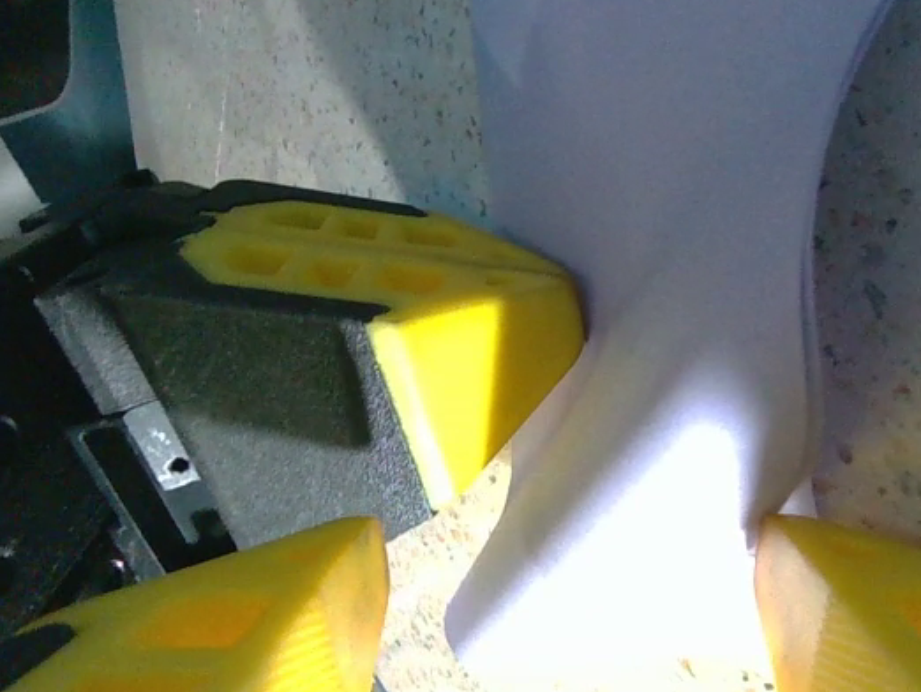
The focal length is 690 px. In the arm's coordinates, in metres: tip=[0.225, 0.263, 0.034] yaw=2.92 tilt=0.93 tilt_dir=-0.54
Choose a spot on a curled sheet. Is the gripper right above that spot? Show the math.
Curled sheet: pixel (676, 18)
Going straight down, the gripper lands at: (680, 501)
Error right in the image ≈ -0.004 m
Error up in the image ≈ 0.071 m
Image right, in the arm's axes = (cos(yaw), sin(yaw)) = (cos(2.92), sin(2.92)) = (-0.976, 0.220)
Image up, in the arm's axes = (-sin(yaw), cos(yaw)) = (-0.220, -0.976)
Move = error right * image right + error up * image up = -0.004 * (-0.976, 0.220) + 0.071 * (-0.220, -0.976) = (-0.012, -0.070) m
Target = tip + move = (0.225, 0.263) + (-0.012, -0.070) = (0.213, 0.193) m
Distance to move = sqrt((-0.012)^2 + (-0.070)^2) = 0.071 m
Lined up (within 0.02 m)? 0.071 >= 0.02, so no
